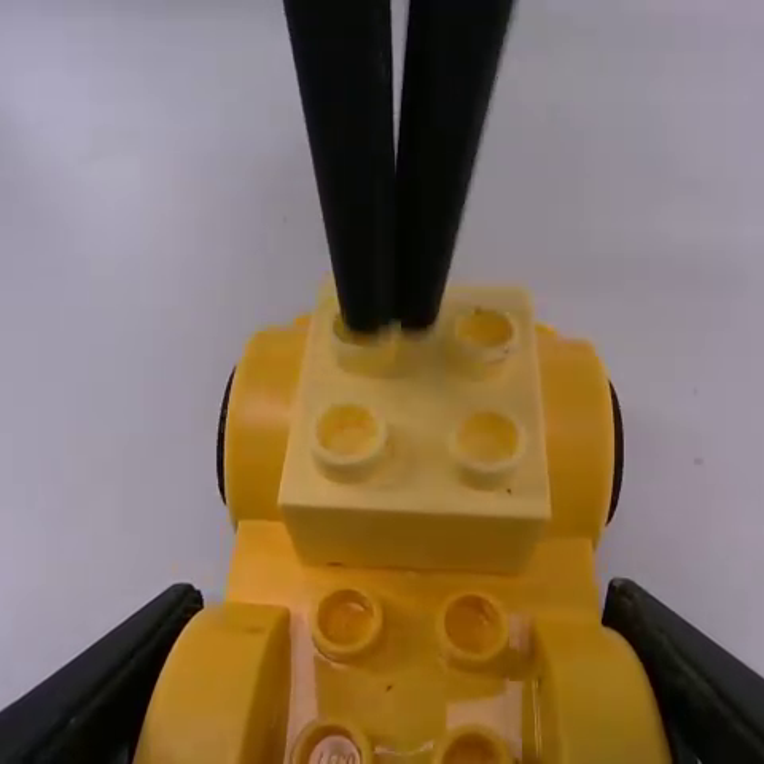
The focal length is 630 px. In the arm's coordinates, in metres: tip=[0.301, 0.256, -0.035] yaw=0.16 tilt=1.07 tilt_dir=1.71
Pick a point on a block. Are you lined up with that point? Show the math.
Block: pixel (417, 438)
Going straight down, the gripper lands at: (401, 618)
Gap right in the image ~ 0.001 m
Gap up in the image ~ 0.013 m
Image right, in the arm's axes = (cos(yaw), sin(yaw)) = (cos(0.16), sin(0.16)) = (0.987, 0.159)
Image up, in the arm's axes = (-sin(yaw), cos(yaw)) = (-0.159, 0.987)
Move = gap right * image right + gap up * image up = 0.001 * (0.987, 0.159) + 0.013 * (-0.159, 0.987) = (-0.001, 0.013) m
Goal = tip + move = (0.301, 0.256) + (-0.001, 0.013) = (0.300, 0.269) m
Length of the move = sqrt((-0.001)**2 + 0.013**2) = 0.013 m
Lined up (within 0.02 m)? 0.013 < 0.02, so yes
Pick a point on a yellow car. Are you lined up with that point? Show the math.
Yellow car: pixel (258, 557)
Going straight down, the gripper lands at: (401, 618)
Gap right in the image ~ -0.021 m
Gap up in the image ~ 0.004 m
Image right, in the arm's axes = (cos(yaw), sin(yaw)) = (cos(0.16), sin(0.16)) = (0.987, 0.159)
Image up, in the arm's axes = (-sin(yaw), cos(yaw)) = (-0.159, 0.987)
Move = gap right * image right + gap up * image up = -0.021 * (0.987, 0.159) + 0.004 * (-0.159, 0.987) = (-0.021, 0.001) m
Goal = tip + move = (0.301, 0.256) + (-0.021, 0.001) = (0.280, 0.257) m
Length of the move = sqrt((-0.021)**2 + 0.001**2) = 0.021 m
Lined up (within 0.02 m)? 0.021 >= 0.02, so no
